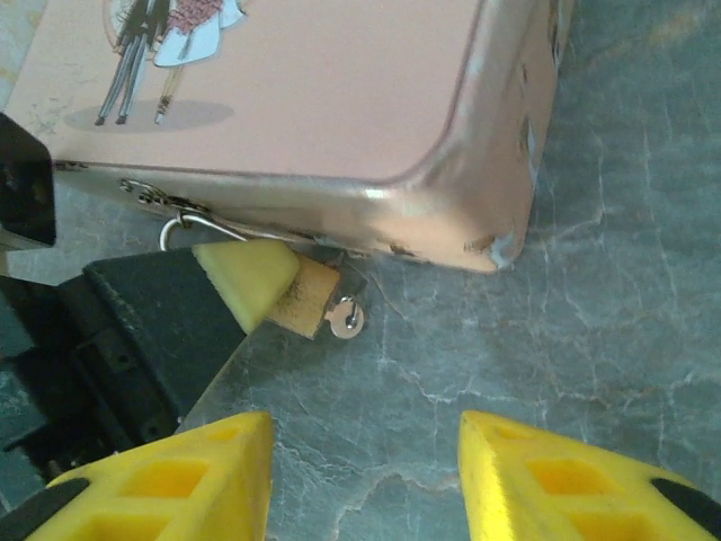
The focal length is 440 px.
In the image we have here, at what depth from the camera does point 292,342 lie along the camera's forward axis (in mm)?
205

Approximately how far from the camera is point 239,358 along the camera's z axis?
0.715 feet

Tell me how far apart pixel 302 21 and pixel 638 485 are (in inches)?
5.32

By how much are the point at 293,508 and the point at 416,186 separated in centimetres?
15.3

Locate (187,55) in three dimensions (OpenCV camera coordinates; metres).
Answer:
(-0.062, -0.074, 0.153)

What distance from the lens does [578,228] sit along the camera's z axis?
0.16 metres

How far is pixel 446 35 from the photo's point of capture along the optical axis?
103mm

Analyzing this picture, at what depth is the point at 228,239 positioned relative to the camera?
24.1 cm

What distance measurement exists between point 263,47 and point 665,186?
0.14 metres

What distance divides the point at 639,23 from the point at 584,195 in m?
0.07

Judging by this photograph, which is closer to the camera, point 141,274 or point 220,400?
point 141,274

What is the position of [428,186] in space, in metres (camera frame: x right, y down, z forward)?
(0.014, -0.018, 0.100)

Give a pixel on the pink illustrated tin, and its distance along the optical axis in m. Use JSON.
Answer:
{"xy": [305, 102], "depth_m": 0.121}

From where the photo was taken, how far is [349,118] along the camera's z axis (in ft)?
0.37

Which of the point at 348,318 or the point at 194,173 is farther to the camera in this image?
the point at 348,318

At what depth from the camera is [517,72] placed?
4.56 inches

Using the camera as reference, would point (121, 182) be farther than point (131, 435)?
Yes

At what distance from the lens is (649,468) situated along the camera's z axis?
0.218 ft
